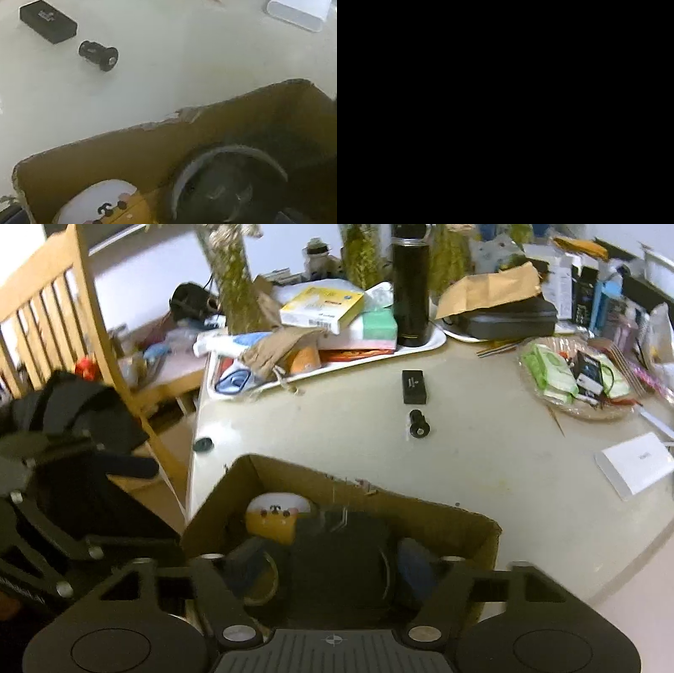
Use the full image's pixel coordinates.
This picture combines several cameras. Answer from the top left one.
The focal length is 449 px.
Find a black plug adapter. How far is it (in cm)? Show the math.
Position in the image: (99, 56)
Opposite edges: (78, 50), (117, 62)
Size in pixels = √((117 - 78)² + (62 - 50)²) = 41 px
Actual size ≈ 4.2 cm
Distance from the camera = focal length × actual size / size in pixels = 449 × 4.2 / 41 = 46.0 cm
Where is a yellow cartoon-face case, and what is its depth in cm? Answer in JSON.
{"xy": [105, 221], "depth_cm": 25.8}
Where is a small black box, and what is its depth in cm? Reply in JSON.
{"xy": [48, 19], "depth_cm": 46.7}
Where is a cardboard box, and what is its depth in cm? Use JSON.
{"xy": [277, 104], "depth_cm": 34.3}
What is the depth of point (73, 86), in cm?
41.9
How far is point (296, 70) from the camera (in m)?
0.490
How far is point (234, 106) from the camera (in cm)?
31.8
